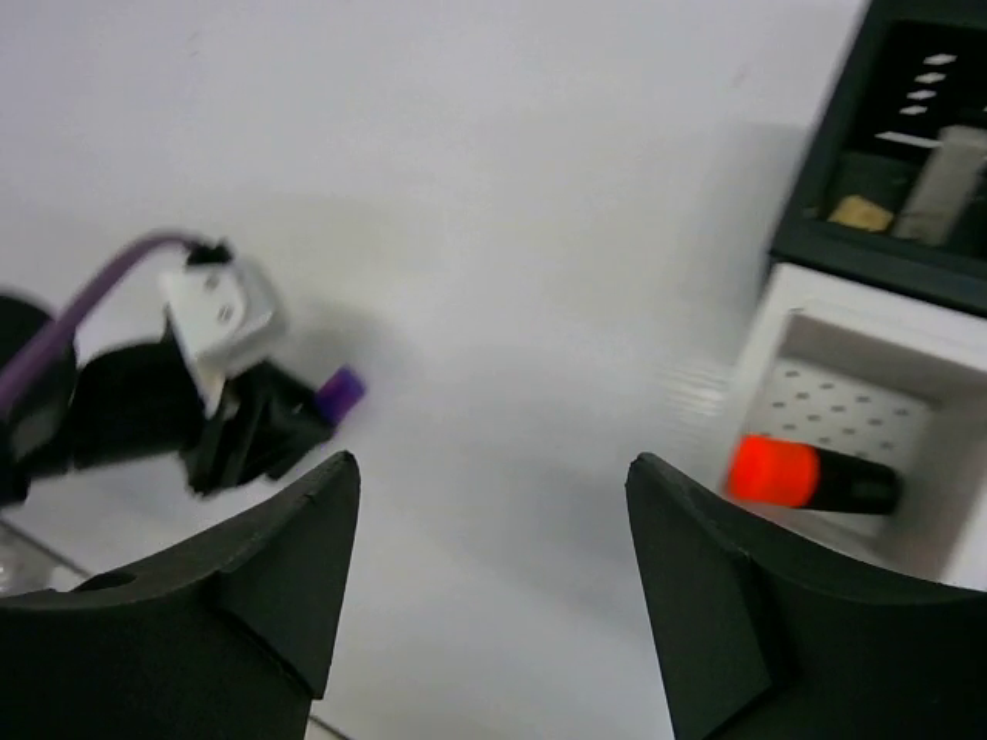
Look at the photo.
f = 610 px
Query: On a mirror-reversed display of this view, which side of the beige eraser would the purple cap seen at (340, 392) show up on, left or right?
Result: right
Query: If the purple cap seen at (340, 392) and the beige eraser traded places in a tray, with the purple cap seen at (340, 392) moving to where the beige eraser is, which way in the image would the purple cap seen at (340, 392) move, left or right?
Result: right
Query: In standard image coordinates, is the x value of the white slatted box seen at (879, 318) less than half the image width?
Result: no
